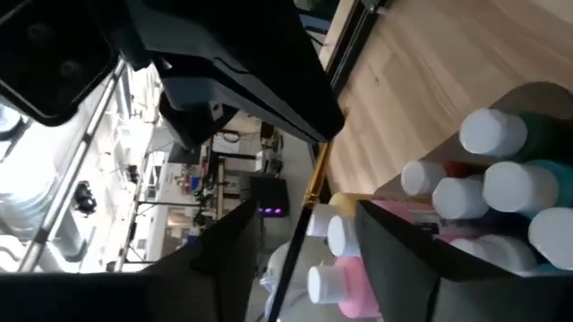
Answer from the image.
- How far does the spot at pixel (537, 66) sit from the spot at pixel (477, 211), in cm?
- 15.4cm or so.
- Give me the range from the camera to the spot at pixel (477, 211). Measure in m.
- Around 0.179m.
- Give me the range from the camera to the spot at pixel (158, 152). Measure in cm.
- The depth is 429.1cm.
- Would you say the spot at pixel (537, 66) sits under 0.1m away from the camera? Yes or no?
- No.
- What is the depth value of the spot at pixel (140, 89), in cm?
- Estimated at 438.7cm.
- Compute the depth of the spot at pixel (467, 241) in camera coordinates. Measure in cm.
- 17.2cm from the camera.
